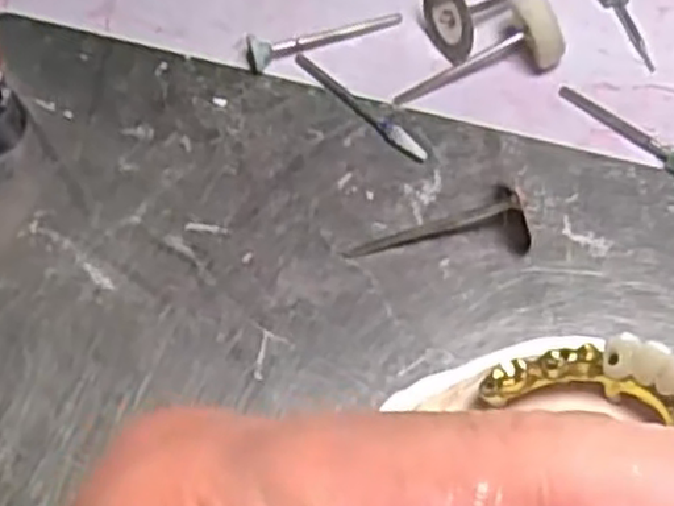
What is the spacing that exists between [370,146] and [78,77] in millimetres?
83

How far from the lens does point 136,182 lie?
0.26 m

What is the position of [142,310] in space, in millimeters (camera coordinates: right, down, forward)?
(-47, 14, 239)

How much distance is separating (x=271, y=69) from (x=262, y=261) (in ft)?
0.19

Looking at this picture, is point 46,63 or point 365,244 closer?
point 365,244

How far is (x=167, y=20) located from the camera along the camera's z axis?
28.2cm

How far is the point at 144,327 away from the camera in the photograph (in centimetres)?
23.6

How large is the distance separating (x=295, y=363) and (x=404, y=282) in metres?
0.03

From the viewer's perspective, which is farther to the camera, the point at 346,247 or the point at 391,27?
the point at 391,27

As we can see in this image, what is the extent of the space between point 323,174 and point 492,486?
0.569 feet

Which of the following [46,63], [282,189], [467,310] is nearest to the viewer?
[467,310]

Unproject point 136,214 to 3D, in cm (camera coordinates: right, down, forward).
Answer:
(-5.0, -0.9, 25.2)

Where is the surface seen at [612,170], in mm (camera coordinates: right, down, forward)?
(71, -21, 243)

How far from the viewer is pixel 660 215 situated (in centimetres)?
23.5

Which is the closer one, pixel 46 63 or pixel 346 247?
pixel 346 247

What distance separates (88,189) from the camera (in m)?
0.26

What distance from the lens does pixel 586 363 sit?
0.18 metres

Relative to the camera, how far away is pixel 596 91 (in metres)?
0.26

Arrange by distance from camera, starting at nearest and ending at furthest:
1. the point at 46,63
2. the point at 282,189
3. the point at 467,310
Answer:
the point at 467,310, the point at 282,189, the point at 46,63

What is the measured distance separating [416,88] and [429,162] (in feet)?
0.08

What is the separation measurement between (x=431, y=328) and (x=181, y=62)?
10.6cm

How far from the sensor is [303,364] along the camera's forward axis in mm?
226

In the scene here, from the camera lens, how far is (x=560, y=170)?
244 millimetres
